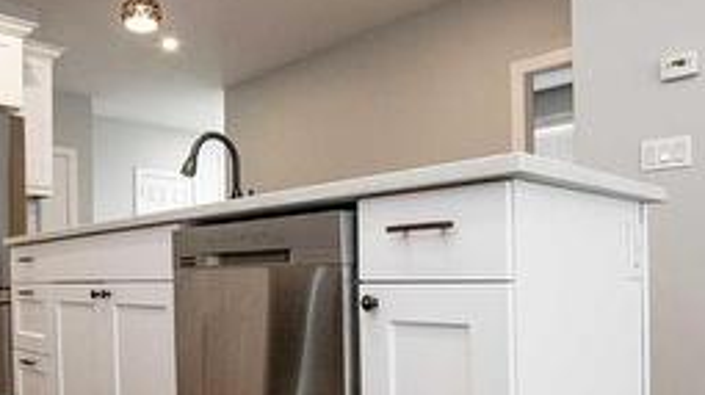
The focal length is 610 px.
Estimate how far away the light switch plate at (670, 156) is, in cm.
215.8
